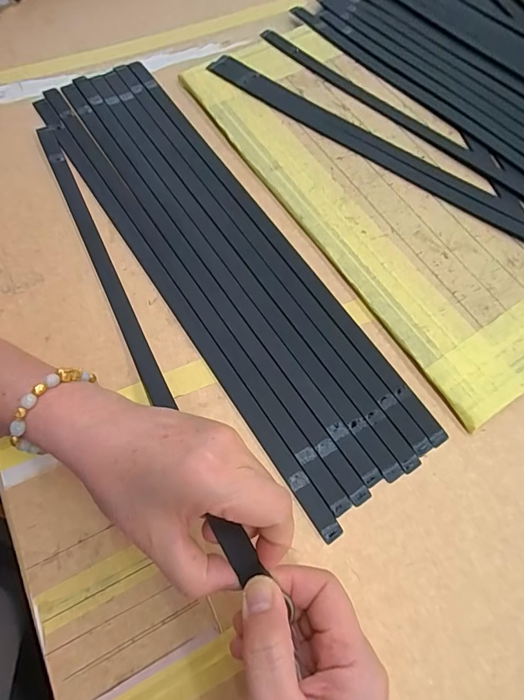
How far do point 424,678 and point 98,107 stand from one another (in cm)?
57.9

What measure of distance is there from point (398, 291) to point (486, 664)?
0.278 metres

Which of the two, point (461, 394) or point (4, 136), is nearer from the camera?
point (461, 394)

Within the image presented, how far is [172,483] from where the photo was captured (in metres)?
0.193

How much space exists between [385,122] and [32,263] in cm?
39.0

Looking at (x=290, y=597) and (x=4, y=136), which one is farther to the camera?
(x=4, y=136)

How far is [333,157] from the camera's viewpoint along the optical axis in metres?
0.414

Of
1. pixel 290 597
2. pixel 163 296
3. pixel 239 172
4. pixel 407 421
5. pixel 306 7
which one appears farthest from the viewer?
pixel 306 7

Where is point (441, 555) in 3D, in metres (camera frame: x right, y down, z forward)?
(0.129, 0.147, 0.289)

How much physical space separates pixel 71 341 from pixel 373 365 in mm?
254

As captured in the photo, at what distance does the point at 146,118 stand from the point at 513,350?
1.399 feet

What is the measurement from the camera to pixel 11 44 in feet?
1.555

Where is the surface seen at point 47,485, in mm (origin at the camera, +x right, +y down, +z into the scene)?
(-154, 98, 290)

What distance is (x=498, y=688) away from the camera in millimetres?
261

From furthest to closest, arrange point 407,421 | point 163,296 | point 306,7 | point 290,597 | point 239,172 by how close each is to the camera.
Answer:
point 306,7
point 239,172
point 163,296
point 407,421
point 290,597

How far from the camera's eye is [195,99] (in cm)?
44.6

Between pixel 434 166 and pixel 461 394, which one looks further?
pixel 434 166

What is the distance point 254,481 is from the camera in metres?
0.199

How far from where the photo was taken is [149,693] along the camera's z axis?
0.248 metres

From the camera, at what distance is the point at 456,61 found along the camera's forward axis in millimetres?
483

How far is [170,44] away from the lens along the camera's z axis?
48.0 cm

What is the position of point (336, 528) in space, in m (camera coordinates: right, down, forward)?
(0.054, 0.129, 0.292)

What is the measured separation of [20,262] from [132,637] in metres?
0.311
